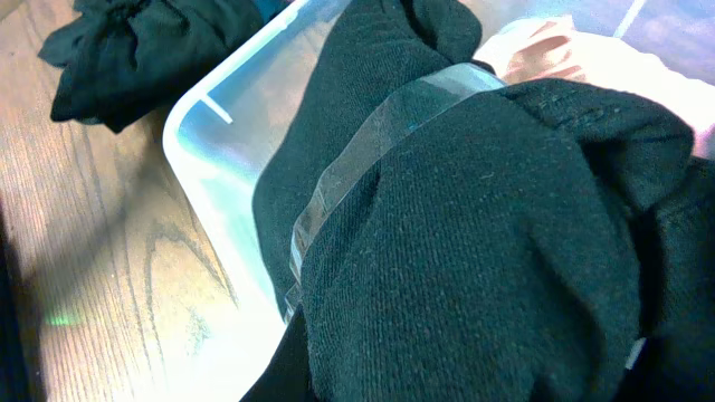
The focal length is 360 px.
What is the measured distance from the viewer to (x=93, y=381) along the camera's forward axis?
0.30m

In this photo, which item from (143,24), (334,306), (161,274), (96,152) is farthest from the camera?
(96,152)

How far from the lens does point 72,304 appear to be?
0.34 meters

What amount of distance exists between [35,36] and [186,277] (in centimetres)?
52.4

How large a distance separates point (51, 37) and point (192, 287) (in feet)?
1.20

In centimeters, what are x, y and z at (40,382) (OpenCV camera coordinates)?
(-27.9, 16.3, 32.0)

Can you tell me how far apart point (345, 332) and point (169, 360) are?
29.1 cm

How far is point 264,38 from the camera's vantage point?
0.19 meters

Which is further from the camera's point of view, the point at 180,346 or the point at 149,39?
the point at 149,39

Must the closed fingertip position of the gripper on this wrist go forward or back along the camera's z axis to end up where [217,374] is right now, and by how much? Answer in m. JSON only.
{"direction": "forward", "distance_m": 0.178}

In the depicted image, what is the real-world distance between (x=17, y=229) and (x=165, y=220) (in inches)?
8.33

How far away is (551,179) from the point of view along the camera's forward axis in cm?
6.8

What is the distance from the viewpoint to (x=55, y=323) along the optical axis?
0.34 metres

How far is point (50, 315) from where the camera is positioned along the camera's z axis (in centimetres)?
34.5

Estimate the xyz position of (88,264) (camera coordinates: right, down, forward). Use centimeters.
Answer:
(-26.1, 6.4, 35.3)

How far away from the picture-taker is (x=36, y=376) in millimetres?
324

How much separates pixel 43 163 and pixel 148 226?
209 millimetres

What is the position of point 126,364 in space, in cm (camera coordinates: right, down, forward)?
(-19.0, 13.8, 30.0)

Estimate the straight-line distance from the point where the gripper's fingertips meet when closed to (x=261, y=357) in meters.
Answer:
0.20

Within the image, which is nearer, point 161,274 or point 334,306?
point 334,306

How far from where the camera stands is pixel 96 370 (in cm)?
30.7

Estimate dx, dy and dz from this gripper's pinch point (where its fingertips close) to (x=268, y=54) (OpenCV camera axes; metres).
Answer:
(-0.044, -0.111, 0.094)

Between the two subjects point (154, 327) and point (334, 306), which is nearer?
point (334, 306)

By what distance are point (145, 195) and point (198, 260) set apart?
10.4 centimetres

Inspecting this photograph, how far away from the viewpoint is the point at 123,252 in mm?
344

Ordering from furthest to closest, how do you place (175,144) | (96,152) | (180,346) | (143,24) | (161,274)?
(96,152) > (143,24) > (161,274) > (180,346) > (175,144)

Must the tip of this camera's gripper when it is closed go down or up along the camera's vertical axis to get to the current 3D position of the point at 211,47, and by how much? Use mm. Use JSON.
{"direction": "up", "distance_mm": 173}
